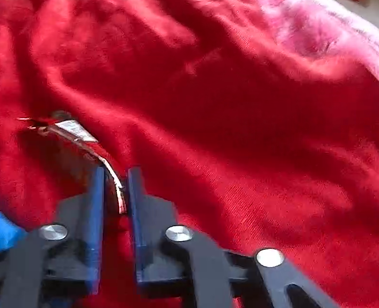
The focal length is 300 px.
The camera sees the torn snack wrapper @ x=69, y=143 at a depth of 13 centimeters.
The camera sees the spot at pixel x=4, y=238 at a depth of 10 centimeters.
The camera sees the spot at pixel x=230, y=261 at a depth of 8 centimeters.
